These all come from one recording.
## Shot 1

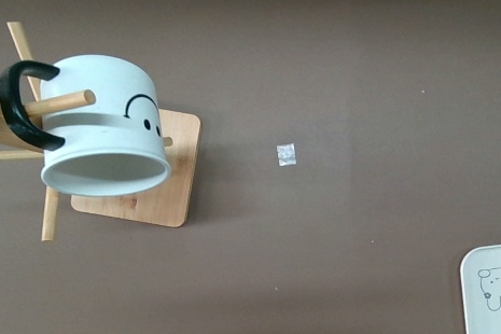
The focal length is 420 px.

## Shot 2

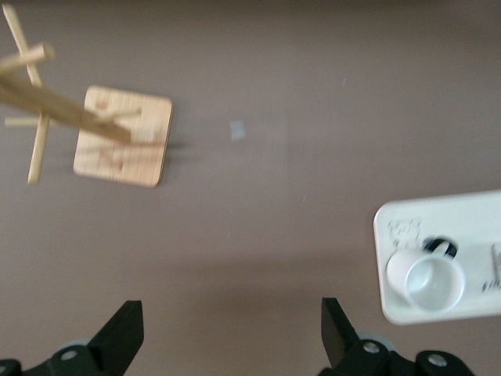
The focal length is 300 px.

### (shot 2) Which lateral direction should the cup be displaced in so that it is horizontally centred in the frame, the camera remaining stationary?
left

